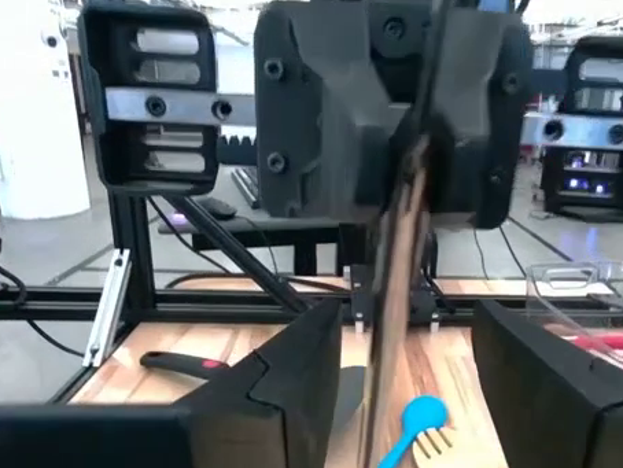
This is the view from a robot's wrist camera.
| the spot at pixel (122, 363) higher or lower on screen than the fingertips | Lower. |
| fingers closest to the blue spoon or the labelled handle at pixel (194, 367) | The blue spoon. |
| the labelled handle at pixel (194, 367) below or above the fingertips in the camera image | Below. |
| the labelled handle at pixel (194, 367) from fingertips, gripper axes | 20.1 cm left, then 24.7 cm down, then 31.3 cm forward. |
